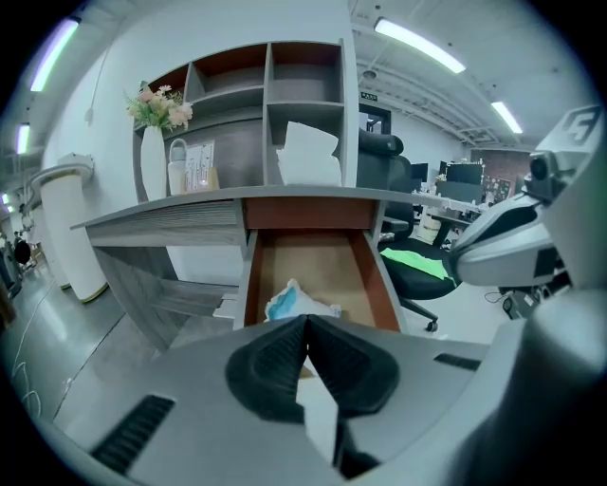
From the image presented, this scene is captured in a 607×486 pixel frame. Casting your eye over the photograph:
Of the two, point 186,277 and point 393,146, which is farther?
point 393,146

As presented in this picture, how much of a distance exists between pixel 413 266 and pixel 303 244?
476 millimetres

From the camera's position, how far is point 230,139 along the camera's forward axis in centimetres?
46.2

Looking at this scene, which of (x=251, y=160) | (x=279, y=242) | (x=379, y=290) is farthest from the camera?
(x=251, y=160)

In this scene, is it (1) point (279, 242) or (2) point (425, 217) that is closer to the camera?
(1) point (279, 242)

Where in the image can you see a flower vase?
[155,160]

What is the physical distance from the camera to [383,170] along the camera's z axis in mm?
764

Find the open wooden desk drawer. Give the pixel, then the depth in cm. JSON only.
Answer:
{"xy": [312, 255], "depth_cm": 26.2}

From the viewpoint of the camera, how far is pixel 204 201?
0.599ft

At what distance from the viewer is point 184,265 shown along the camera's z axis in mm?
614

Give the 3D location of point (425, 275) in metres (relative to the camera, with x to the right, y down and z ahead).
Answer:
(0.438, 0.118, 0.421)

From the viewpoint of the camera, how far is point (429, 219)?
6.177 feet

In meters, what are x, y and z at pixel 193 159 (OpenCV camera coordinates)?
(-0.300, -0.227, 0.300)

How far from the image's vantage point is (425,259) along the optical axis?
20.05 inches

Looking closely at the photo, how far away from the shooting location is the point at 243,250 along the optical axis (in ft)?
0.713

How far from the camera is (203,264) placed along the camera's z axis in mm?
602

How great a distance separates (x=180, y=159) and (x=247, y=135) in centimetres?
27.2

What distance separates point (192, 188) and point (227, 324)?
0.541 metres

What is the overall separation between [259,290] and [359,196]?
194 millimetres
